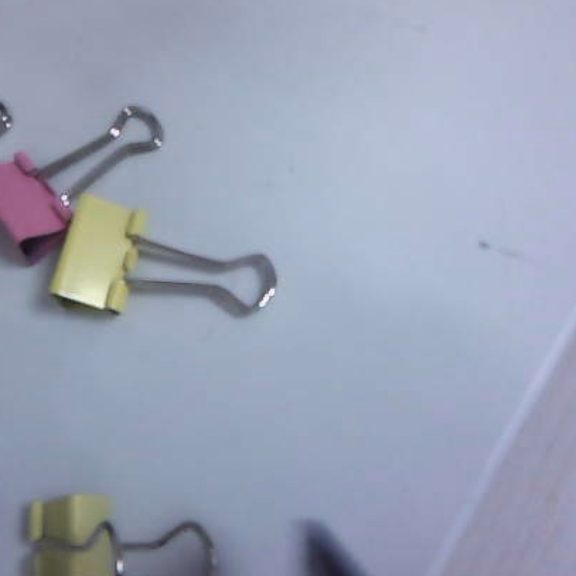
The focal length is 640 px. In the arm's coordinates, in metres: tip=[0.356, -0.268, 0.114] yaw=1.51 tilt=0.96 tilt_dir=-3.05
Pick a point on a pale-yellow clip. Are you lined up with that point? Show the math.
Pale-yellow clip: at (72, 572)
Going straight down, the gripper lands at: (182, 559)
Offset right in the picture ~ -0.020 m
Offset up in the picture ~ -0.003 m
Picture right, in the arm's axes = (cos(yaw), sin(yaw)) = (cos(1.51), sin(1.51)) = (0.061, 0.998)
Picture up, in the arm's axes = (-sin(yaw), cos(yaw)) = (-0.998, 0.061)
Move = offset right * picture right + offset up * picture up = -0.020 * (0.061, 0.998) + (-0.003) * (-0.998, 0.061) = (0.002, -0.020) m
New position = tip + move = (0.356, -0.268) + (0.002, -0.020) = (0.358, -0.288) m
Distance to move = sqrt(0.002**2 + (-0.020)**2) = 0.02010 m
Lined up (within 0.02 m)? 0.02010 >= 0.02, so no
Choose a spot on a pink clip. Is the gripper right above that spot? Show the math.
Pink clip: at (17, 204)
Going straight down, the gripper lands at: (182, 559)
Offset right in the picture ~ -0.038 m
Offset up in the picture ~ 0.074 m
Picture right, in the arm's axes = (cos(yaw), sin(yaw)) = (cos(1.51), sin(1.51)) = (0.061, 0.998)
Picture up, in the arm's axes = (-sin(yaw), cos(yaw)) = (-0.998, 0.061)
Move = offset right * picture right + offset up * picture up = -0.038 * (0.061, 0.998) + 0.074 * (-0.998, 0.061) = (-0.076, -0.033) m
New position = tip + move = (0.356, -0.268) + (-0.076, -0.033) = (0.280, -0.301) m
Distance to move = sqrt((-0.076)**2 + (-0.033)**2) = 0.083 m
Lined up (within 0.02 m)? 0.083 >= 0.02, so no
